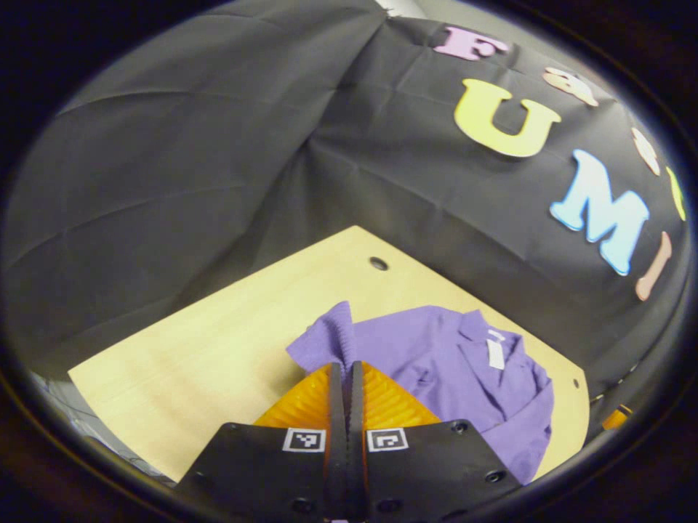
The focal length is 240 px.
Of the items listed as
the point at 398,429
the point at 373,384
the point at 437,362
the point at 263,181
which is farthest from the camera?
the point at 263,181

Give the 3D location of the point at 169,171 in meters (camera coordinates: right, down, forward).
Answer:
(-0.587, -0.343, 0.539)

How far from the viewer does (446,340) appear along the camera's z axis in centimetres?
39.6

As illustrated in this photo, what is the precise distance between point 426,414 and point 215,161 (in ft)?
3.036

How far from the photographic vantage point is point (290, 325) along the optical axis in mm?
327

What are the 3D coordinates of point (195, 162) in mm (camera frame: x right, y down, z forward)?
(-526, -393, 606)

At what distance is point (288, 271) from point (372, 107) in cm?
82.3

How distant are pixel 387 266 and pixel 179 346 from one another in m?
0.507

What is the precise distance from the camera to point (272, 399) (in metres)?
0.213

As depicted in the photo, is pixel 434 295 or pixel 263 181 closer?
pixel 434 295

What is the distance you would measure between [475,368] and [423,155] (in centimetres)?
74.4

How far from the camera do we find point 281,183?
100.3 centimetres

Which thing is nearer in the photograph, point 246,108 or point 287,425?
point 287,425

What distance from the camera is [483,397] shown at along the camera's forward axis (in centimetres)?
29.1

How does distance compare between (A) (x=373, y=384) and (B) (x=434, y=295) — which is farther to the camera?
(B) (x=434, y=295)

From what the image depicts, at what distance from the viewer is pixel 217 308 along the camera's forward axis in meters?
0.298

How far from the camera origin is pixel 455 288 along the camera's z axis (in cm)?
63.8

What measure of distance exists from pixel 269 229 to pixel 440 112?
99.1 centimetres

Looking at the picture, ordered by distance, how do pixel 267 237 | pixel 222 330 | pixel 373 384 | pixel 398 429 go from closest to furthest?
pixel 398 429
pixel 373 384
pixel 222 330
pixel 267 237

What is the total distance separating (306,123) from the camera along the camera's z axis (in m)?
0.857

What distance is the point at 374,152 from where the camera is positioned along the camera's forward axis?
80.3 centimetres

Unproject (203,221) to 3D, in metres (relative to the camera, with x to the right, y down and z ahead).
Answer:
(-0.568, -0.183, 0.773)

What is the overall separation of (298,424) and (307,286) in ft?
1.166
